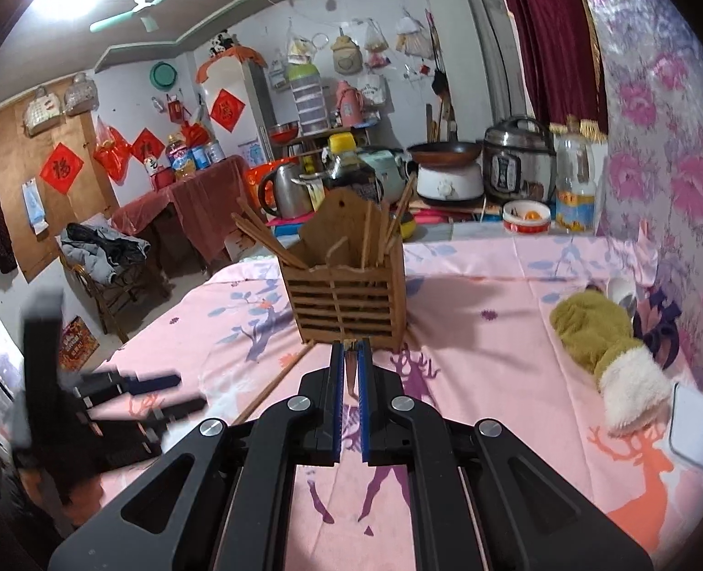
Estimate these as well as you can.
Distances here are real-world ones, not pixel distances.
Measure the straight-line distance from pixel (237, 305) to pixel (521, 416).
Approx. 50.3 centimetres

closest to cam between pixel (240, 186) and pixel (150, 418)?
Pixel (150, 418)

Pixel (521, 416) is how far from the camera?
Approx. 21.4 centimetres

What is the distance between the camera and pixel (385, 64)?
Approx. 175.4 centimetres

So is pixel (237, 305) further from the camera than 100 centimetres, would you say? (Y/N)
N

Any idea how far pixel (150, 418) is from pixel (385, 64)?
Approx. 252.0 centimetres

